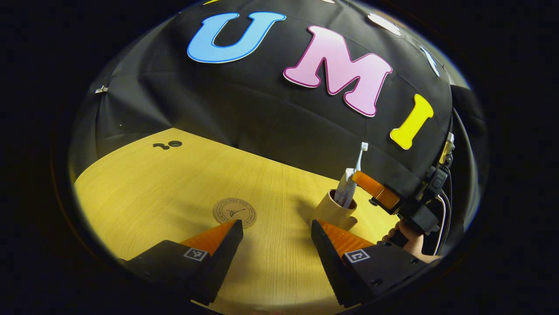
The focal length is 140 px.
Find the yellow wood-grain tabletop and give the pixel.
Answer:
[166, 188]

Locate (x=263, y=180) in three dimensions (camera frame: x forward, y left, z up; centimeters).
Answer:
(39.9, 4.6, -6.2)

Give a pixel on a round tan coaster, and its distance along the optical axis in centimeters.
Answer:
(234, 211), 25.0 centimeters

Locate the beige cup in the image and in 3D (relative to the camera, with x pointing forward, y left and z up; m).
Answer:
[333, 211], at (0.242, -0.104, -0.109)

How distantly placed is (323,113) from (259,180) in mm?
316

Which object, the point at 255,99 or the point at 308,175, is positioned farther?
the point at 308,175

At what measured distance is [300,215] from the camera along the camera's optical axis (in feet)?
1.01

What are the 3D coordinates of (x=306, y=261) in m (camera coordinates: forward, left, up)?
(0.185, -0.047, -0.201)

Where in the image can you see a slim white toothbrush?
(363, 148)

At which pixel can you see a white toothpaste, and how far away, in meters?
(342, 187), 0.259 meters

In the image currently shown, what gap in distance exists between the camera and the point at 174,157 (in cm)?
31.8

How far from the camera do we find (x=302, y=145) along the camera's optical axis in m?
0.50

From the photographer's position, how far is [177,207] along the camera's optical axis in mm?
194

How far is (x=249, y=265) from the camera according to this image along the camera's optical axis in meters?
0.15

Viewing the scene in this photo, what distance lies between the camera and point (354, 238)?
95 mm

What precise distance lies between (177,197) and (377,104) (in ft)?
2.14

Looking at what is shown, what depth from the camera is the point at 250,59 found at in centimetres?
31.4

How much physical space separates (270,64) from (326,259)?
493 millimetres

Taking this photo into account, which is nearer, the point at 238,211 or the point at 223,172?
the point at 238,211

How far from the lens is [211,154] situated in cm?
41.8

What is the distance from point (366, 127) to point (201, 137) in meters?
0.64

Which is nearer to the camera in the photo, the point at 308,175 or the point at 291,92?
the point at 291,92
